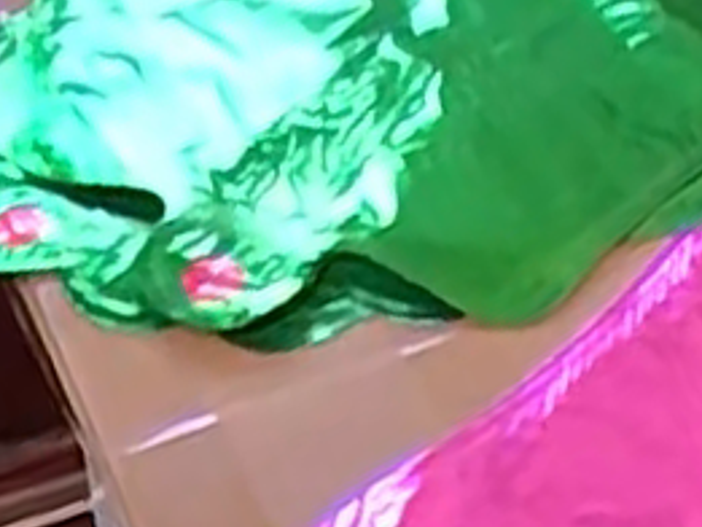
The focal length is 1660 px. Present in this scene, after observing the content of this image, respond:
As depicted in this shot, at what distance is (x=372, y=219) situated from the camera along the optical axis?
0.46 metres

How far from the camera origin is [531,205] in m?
0.46

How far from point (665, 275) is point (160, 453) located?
0.461 feet

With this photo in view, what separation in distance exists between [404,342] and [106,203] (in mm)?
95

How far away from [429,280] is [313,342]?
3.6cm

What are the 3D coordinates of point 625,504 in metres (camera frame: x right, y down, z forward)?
(0.063, 0.056, 0.387)

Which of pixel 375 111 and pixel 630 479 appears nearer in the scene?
pixel 630 479

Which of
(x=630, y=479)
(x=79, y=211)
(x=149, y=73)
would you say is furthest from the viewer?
(x=149, y=73)

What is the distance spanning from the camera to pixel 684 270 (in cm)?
44.6

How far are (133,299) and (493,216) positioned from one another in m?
0.10

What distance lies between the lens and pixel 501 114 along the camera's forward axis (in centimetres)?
49.4

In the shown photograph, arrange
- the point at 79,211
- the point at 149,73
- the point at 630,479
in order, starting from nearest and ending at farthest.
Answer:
the point at 630,479
the point at 79,211
the point at 149,73

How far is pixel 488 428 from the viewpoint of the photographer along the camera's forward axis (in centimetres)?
40.3

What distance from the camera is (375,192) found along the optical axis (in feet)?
1.52

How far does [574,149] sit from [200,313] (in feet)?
0.41

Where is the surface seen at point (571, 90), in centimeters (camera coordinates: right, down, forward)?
(6.7, -5.3, 50.3)

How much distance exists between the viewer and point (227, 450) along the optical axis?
0.41 m

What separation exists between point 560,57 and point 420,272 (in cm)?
11.0

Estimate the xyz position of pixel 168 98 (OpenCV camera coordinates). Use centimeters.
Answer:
(-5.4, -4.9, 49.3)

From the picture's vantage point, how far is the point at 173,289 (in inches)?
17.13

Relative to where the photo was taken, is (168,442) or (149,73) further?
(149,73)

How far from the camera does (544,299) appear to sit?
0.44 metres

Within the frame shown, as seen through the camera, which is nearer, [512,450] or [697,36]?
[512,450]
